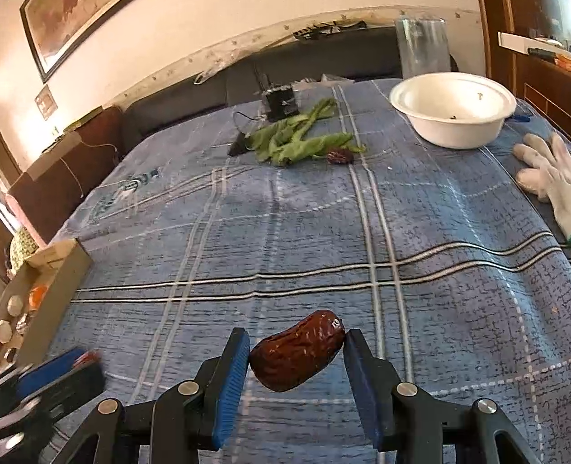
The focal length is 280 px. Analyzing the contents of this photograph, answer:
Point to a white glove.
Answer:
(563,184)

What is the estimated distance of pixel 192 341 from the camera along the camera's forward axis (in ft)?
0.558

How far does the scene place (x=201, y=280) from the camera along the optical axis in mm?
211

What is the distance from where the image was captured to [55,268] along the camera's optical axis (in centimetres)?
31.2

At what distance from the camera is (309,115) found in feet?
1.313

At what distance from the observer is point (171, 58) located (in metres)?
1.369

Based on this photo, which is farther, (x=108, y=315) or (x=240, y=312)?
(x=108, y=315)

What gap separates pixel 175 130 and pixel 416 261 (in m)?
0.644

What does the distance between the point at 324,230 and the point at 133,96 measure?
78.17 inches

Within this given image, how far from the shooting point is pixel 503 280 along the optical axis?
12.9 centimetres

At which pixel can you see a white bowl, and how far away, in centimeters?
(452,107), 28.7 centimeters

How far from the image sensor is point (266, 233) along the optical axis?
231 millimetres

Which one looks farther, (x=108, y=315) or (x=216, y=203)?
(x=216, y=203)

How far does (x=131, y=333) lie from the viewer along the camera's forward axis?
0.189m

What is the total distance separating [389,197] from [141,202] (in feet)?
1.078

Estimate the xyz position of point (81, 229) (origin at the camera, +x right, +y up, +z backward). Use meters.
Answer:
(-0.361, 0.016, -0.396)

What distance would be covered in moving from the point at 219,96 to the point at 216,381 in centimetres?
142.6

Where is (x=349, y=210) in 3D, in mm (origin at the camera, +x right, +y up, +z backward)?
(51, 18, -220)

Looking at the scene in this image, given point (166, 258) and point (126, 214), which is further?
point (126, 214)

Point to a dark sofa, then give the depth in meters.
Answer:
(208, 87), 1.248 meters

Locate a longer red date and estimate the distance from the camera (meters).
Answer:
(297, 350), 0.103 meters
